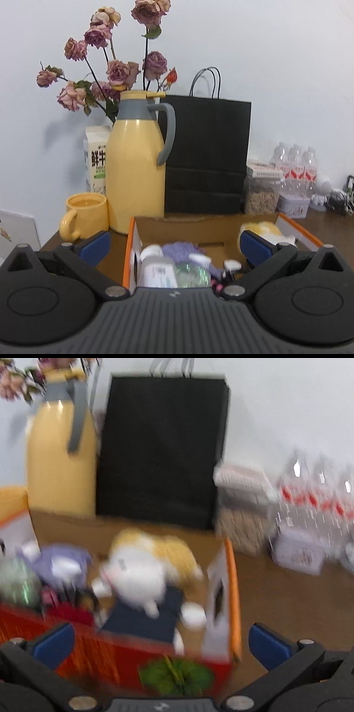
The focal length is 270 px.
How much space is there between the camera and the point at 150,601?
0.777 ft

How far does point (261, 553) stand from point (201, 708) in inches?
19.60

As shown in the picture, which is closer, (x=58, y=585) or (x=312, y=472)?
(x=58, y=585)

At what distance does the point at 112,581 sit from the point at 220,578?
0.143 m

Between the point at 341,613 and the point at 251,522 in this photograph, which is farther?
the point at 251,522

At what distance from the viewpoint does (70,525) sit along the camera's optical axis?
0.397m

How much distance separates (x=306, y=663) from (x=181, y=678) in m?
0.130

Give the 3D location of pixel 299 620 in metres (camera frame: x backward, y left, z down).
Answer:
(-0.331, -0.172, 0.115)

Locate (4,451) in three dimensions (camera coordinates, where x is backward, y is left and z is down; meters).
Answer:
(-0.756, 0.587, -0.307)

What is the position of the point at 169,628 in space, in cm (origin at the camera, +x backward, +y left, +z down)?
(-23.5, 0.7, 8.6)

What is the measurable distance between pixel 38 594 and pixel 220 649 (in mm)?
208

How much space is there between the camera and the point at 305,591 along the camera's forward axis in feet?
1.327

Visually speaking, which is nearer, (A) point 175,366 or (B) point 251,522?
(B) point 251,522

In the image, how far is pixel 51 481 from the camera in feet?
1.417

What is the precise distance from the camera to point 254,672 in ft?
0.787

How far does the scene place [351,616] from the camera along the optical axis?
35.0 centimetres

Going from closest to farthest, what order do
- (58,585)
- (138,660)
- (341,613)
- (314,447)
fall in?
(138,660) → (58,585) → (341,613) → (314,447)

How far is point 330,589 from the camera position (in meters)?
0.420

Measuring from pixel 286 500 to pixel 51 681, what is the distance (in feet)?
1.794

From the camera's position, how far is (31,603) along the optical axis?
0.259 metres

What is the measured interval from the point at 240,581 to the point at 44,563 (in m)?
0.297

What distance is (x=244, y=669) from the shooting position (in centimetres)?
24.3

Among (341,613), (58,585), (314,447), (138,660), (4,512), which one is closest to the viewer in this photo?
(138,660)
